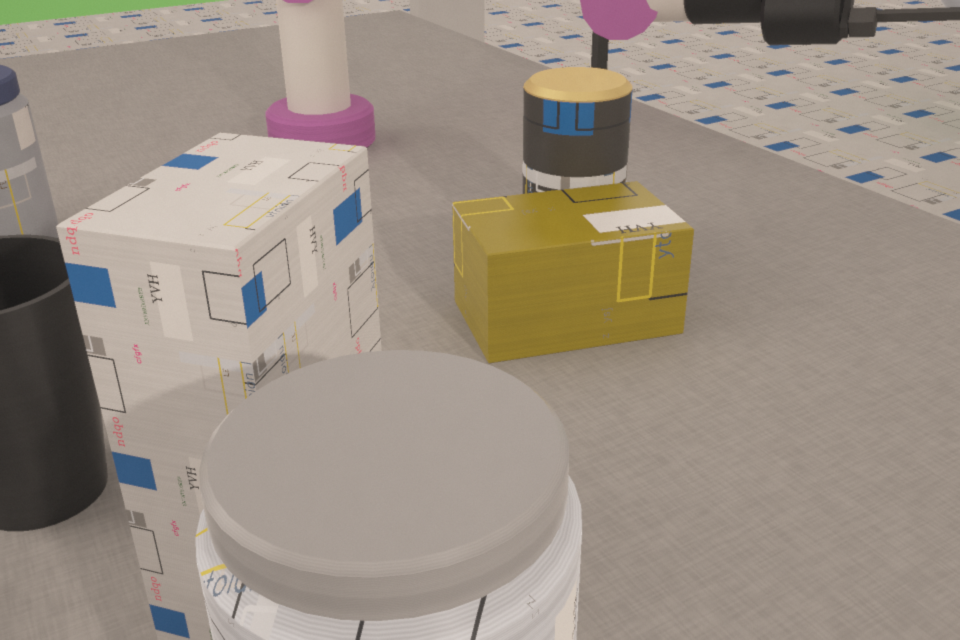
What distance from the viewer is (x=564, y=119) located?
1.834 ft

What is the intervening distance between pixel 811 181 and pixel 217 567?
2.192 feet

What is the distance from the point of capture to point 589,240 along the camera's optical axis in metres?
0.505

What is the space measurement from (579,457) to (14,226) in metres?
0.405

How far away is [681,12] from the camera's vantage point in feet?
2.787

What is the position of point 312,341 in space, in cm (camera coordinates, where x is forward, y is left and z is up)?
(31.0, 5.5, -0.7)

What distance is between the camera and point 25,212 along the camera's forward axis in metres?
0.619

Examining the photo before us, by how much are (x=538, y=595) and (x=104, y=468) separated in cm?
30.1

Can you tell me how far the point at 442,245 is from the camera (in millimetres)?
662

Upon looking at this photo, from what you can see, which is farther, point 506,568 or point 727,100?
point 727,100

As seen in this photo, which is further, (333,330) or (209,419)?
(333,330)

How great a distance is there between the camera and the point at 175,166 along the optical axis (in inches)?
12.36

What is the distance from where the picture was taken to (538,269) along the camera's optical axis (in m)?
0.504

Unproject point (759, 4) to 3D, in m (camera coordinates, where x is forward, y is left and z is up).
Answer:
(0.810, -0.237, 0.268)

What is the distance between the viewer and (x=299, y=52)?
792mm

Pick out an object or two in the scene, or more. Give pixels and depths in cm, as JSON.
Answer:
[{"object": "jar", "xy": [390, 506], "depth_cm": 18.8}]

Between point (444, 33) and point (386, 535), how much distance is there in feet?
3.749
